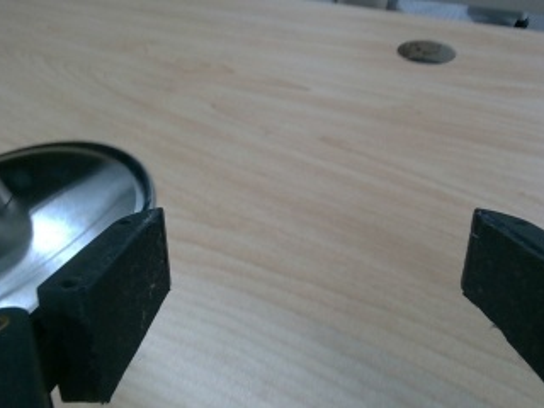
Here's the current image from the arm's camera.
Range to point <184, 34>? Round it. About 38 centimeters from the camera.
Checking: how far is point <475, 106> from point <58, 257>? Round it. 28 centimeters
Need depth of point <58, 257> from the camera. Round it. Roughly 19 centimeters from the viewpoint.
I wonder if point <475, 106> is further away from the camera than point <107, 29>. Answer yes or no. no
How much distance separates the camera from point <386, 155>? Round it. 23 centimeters.
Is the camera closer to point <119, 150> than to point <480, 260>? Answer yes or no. no
